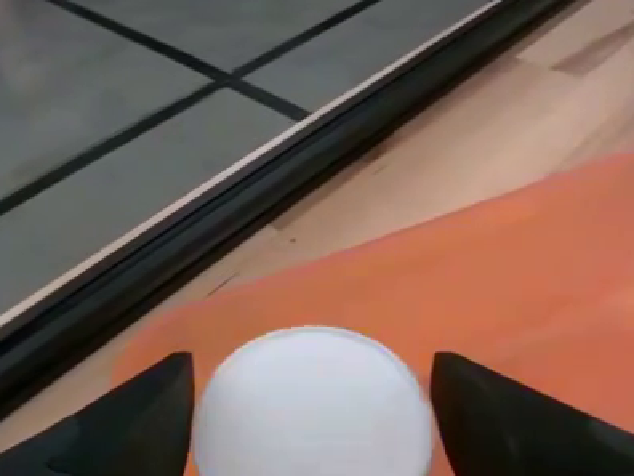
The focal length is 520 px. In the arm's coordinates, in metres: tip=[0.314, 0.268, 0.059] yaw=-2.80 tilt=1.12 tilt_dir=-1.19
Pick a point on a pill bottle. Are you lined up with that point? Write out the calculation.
Pill bottle: pixel (311, 435)
Spot straight below the gripper: (317, 377)
Error right in the image ≈ -0.003 m
Error up in the image ≈ -0.017 m
Image right, in the arm's axes = (cos(yaw), sin(yaw)) = (cos(-2.80), sin(-2.80)) = (-0.942, -0.335)
Image up, in the arm's axes = (-sin(yaw), cos(yaw)) = (0.335, -0.942)
Move = error right · image right + error up · image up = -0.003 · (-0.942, -0.335) + (-0.017) · (0.335, -0.942) = (-0.003, 0.017) m
Target = tip + move = (0.314, 0.268) + (-0.003, 0.017) = (0.311, 0.285) m
Length of the move = √((-0.003)² + 0.017²) = 0.017 m
Lined up (within 0.02 m)? 0.017 < 0.02, so yes
